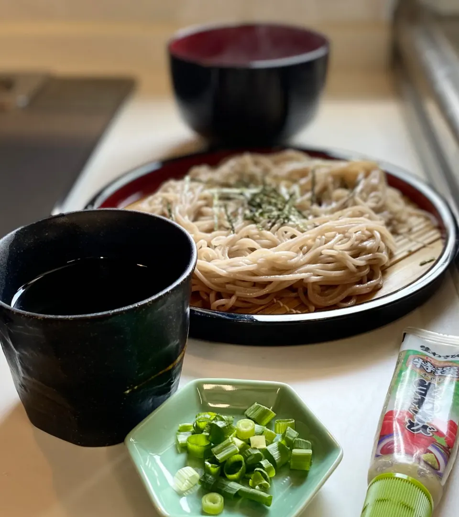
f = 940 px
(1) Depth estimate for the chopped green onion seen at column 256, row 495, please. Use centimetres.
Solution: Roughly 43.9cm.
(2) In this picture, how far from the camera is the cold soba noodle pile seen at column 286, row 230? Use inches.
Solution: Roughly 23.3in.
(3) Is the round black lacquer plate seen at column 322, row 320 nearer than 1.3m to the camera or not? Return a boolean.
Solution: True
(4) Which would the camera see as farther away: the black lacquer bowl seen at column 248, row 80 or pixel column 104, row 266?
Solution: The black lacquer bowl seen at column 248, row 80.
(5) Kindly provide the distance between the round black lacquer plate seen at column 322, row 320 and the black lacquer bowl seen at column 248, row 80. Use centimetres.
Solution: Roughly 25.1cm.
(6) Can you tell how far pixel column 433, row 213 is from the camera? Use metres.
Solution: Roughly 0.632m.
